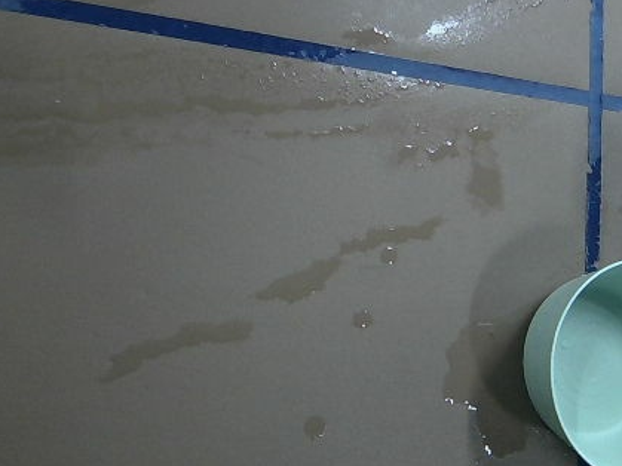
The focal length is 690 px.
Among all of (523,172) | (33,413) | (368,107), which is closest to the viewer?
(33,413)

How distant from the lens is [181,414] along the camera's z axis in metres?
0.342

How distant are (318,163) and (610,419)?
0.752 feet

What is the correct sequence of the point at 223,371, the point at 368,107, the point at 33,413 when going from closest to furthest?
1. the point at 33,413
2. the point at 223,371
3. the point at 368,107

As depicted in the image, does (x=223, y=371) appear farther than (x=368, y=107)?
No

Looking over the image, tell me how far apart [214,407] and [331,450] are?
0.066 meters

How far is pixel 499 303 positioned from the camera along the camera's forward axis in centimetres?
39.2

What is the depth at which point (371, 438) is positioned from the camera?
36.8 centimetres

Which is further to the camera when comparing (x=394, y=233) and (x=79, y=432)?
(x=394, y=233)

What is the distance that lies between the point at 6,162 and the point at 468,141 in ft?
0.788

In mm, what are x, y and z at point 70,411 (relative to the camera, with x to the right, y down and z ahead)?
(-111, 83, 329)

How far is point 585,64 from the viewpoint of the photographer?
41.6 cm

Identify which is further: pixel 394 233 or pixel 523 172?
pixel 523 172

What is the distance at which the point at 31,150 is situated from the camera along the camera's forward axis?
1.079 feet

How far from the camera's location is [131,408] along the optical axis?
1.103ft

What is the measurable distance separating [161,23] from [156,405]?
0.617 feet

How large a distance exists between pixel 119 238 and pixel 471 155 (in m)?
0.197

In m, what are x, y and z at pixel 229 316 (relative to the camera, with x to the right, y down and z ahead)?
(-0.041, 0.042, 0.351)

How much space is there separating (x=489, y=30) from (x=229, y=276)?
0.208 metres

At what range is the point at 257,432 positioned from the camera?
1.155ft

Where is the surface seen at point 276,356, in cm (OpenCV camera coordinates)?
(-1.7, 6.3, 35.6)

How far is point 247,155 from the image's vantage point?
1.170ft

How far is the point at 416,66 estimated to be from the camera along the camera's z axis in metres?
0.385
